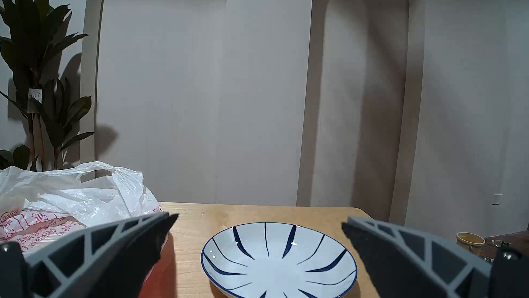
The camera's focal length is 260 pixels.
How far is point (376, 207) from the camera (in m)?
1.998
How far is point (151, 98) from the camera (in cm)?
164.5
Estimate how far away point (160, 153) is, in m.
1.698
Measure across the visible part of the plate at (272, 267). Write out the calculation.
Real size ~ 19.7 cm
Edges: (201, 261), (356, 275)
Size in pixels = sqrt((356 - 201)**2 + (275 - 261)**2) = 156 px
